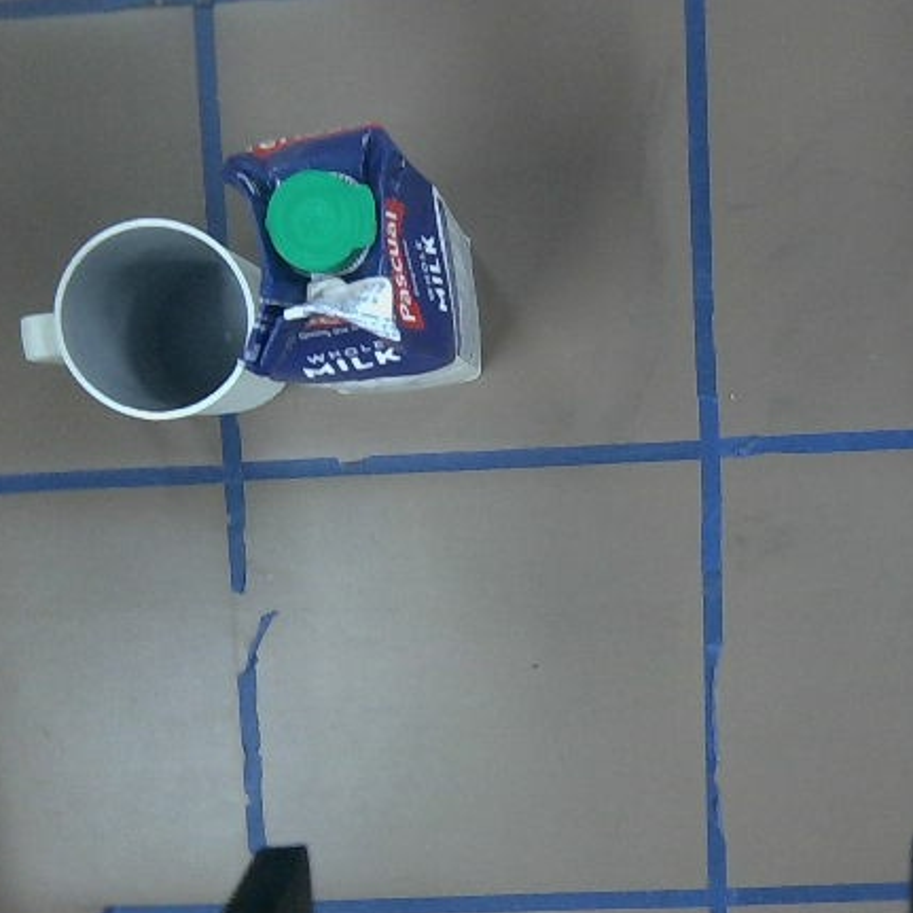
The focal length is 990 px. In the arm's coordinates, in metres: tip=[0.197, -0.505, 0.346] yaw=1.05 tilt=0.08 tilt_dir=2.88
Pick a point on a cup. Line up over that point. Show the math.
Cup: pixel (149, 325)
Where the gripper would land: (573, 597)
Error right in the picture ≈ -0.204 m
Error up in the picture ≈ 0.141 m
Picture right, in the arm's axes = (cos(yaw), sin(yaw)) = (cos(1.05), sin(1.05)) = (0.498, 0.867)
Picture up, in the arm's axes = (-sin(yaw), cos(yaw)) = (-0.867, 0.498)
Move = error right * picture right + error up * picture up = -0.204 * (0.498, 0.867) + 0.141 * (-0.867, 0.498) = (-0.224, -0.107) m
New position = tip + move = (0.197, -0.505) + (-0.224, -0.107) = (-0.027, -0.612) m
Distance to move = sqrt((-0.224)^2 + (-0.107)^2) = 0.248 m
Lined up to begin with (within 0.02 m)? 0.248 >= 0.02, so no
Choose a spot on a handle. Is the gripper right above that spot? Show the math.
Handle: pixel (34, 327)
Where the gripper would land: (573, 597)
Error right in the picture ≈ -0.225 m
Error up in the picture ≈ 0.130 m
Picture right, in the arm's axes = (cos(yaw), sin(yaw)) = (cos(1.05), sin(1.05)) = (0.498, 0.867)
Picture up, in the arm's axes = (-sin(yaw), cos(yaw)) = (-0.867, 0.498)
Move = error right * picture right + error up * picture up = -0.225 * (0.498, 0.867) + 0.130 * (-0.867, 0.498) = (-0.225, -0.130) m
New position = tip + move = (0.197, -0.505) + (-0.225, -0.130) = (-0.028, -0.635) m
Distance to move = sqrt((-0.225)^2 + (-0.130)^2) = 0.260 m
Lined up (within 0.02 m)? 0.260 >= 0.02, so no
